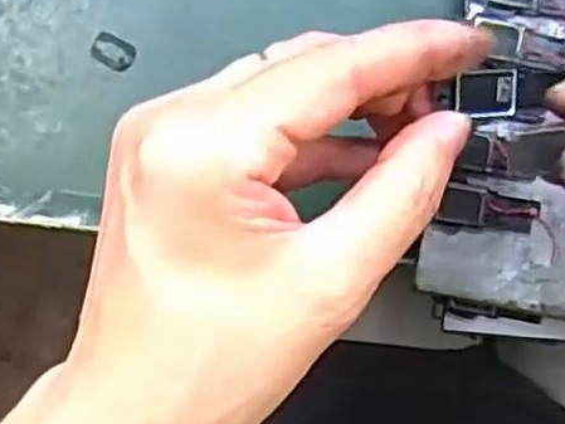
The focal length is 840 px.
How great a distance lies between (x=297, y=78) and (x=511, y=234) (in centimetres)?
11.3

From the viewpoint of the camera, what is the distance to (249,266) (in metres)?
0.20

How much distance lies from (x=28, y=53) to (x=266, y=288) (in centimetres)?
15.8

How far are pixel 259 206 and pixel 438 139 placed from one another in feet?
0.17

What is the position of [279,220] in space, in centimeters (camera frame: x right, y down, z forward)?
(0.0, 0.2, 20.2)

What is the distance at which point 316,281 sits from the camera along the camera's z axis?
0.20 meters

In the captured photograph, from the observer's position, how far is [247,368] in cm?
20.0

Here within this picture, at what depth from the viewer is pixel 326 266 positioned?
202 millimetres

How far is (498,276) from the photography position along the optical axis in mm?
273

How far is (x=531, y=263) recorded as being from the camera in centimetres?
27.3

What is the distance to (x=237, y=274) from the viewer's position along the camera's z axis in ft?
0.65

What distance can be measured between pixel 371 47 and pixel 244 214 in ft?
0.17

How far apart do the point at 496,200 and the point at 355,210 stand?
8.4 cm

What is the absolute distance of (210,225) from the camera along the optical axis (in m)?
0.19

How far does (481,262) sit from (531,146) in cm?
7.5

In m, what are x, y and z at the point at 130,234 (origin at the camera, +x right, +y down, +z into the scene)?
(-0.033, 0.005, 0.194)

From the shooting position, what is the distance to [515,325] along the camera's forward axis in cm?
28.4

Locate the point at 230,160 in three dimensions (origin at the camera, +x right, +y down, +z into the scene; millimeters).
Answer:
(-11, -11, 188)
